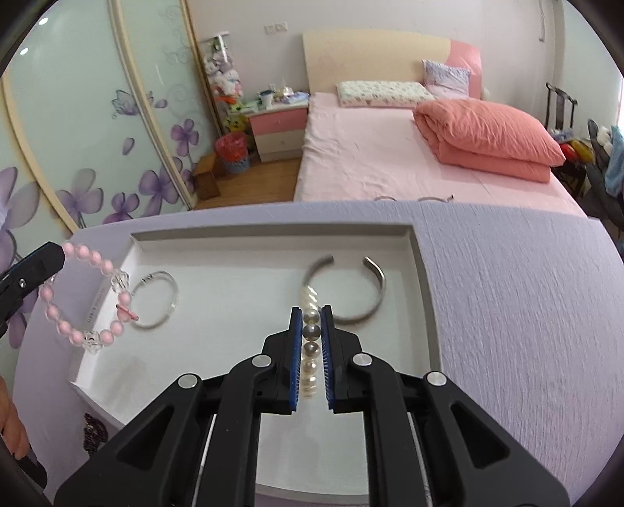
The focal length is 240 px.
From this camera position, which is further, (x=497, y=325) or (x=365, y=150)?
(x=365, y=150)

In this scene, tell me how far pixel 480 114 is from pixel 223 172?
1.783m

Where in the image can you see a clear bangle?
(155, 300)

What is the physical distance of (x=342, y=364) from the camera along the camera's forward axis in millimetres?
80

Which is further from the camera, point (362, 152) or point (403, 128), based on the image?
point (403, 128)

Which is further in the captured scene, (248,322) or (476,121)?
(476,121)

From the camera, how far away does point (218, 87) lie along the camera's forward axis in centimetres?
146.9

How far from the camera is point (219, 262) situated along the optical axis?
0.768 ft

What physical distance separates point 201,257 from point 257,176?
162.5cm

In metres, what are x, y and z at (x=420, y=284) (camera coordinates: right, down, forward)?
(0.083, 0.024, 0.170)

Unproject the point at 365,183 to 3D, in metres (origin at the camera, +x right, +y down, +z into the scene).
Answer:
(0.185, -0.240, 0.796)

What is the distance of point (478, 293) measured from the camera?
179 mm

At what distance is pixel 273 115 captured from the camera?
1.552 metres

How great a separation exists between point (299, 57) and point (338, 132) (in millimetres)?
1004

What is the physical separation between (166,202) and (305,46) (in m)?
1.531

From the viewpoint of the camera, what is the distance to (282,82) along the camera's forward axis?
159.8 centimetres

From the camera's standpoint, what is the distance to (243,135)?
172.7 centimetres

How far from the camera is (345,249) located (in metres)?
0.218
